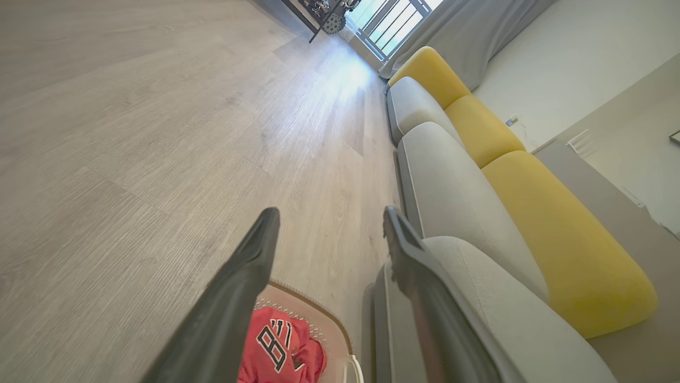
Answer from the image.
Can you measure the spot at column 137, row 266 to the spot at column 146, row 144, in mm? Approx. 306 mm.
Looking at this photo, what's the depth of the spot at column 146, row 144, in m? Approx. 0.616 m.
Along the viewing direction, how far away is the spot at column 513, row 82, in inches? Approx. 106.7 in.
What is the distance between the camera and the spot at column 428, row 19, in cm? Approx. 317.1 cm.
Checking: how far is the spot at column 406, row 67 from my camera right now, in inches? Approx. 111.6 in.
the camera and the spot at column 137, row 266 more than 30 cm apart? Yes.
